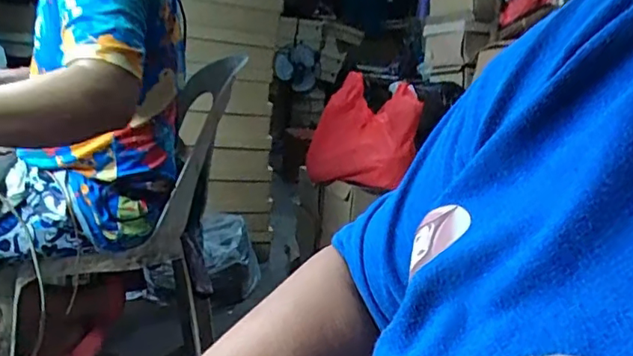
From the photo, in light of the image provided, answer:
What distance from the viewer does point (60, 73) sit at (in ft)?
2.434

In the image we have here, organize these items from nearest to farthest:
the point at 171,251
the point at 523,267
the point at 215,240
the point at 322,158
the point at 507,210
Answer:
the point at 523,267
the point at 507,210
the point at 171,251
the point at 322,158
the point at 215,240

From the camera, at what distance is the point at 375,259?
1.016 ft

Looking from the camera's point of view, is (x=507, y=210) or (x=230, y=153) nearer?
(x=507, y=210)

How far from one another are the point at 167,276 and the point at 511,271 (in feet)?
4.777

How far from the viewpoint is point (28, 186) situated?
911mm

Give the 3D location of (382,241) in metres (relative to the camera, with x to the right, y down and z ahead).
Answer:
(0.037, 0.035, 0.306)

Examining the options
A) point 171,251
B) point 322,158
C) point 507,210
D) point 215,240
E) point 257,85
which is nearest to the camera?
point 507,210

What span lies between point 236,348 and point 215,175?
160.6cm

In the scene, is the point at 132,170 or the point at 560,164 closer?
the point at 560,164

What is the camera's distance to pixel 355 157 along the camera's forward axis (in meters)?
1.151

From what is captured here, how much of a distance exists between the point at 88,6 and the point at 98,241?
0.395m

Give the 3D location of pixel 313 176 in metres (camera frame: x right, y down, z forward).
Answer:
(-0.006, -0.003, 1.280)

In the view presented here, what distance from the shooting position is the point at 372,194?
1.128 m

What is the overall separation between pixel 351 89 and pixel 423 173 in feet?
3.052

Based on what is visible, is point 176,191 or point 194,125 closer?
point 176,191

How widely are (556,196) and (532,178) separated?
0.72 inches

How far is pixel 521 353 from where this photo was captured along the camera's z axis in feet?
0.536

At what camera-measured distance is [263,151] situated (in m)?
2.067

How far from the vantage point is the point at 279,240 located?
221.9cm

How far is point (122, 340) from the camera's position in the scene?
1445 mm

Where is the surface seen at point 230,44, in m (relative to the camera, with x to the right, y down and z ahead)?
(-0.319, -0.498, 2.060)

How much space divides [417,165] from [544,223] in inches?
4.71
